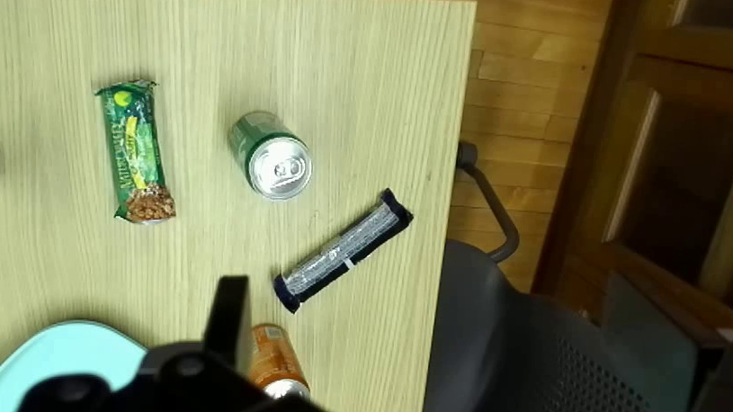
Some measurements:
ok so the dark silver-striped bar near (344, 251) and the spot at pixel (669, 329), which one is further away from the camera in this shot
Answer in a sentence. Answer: When the dark silver-striped bar near (344, 251) and the spot at pixel (669, 329) are compared by camera distance, the farther is the dark silver-striped bar near (344, 251).
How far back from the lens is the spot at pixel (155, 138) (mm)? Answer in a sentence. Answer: The camera sees the spot at pixel (155, 138) at a depth of 572 mm.
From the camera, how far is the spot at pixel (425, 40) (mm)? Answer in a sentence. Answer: The camera sees the spot at pixel (425, 40) at a depth of 639 mm.
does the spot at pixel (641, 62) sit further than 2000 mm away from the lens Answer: Nope.
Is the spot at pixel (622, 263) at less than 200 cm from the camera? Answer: Yep.
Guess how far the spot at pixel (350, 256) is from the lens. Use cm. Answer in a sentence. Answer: The camera is separated from the spot at pixel (350, 256) by 68.2 cm.
